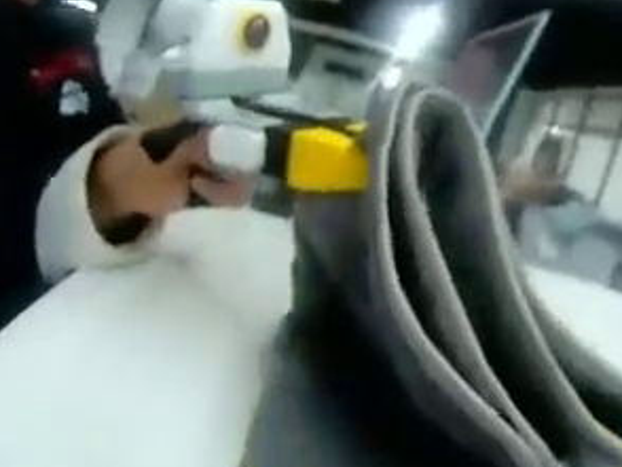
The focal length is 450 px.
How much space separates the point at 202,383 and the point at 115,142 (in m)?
0.186

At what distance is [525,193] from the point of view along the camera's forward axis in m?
2.609

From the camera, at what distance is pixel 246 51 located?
262 millimetres

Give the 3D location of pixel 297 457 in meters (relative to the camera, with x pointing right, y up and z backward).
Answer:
(-0.008, -0.075, -0.140)

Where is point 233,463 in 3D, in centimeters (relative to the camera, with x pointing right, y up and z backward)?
(-3.5, -8.5, -15.6)

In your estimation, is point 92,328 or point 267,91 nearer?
point 92,328

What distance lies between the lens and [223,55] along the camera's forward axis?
0.254 metres

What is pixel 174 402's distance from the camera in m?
0.184

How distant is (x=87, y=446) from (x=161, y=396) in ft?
0.153

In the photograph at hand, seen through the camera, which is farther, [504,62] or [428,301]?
[504,62]

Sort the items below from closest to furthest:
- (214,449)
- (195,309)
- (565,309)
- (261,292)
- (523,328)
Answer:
(523,328) < (214,449) < (195,309) < (261,292) < (565,309)

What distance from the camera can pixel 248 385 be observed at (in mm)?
209

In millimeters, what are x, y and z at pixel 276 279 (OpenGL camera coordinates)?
(-27, -35, -349)

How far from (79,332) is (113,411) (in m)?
0.065

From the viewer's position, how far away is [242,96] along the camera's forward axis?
0.907 ft

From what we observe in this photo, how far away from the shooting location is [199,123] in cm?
24.7

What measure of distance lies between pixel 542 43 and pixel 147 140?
1.823 feet

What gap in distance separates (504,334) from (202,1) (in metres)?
0.254

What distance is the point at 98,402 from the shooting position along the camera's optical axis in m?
0.171

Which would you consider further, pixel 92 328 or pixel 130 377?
pixel 92 328

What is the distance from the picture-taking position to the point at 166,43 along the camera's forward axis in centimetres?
25.7

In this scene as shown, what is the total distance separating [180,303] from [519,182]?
2847mm

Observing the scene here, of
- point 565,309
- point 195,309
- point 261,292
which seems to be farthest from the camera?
point 565,309
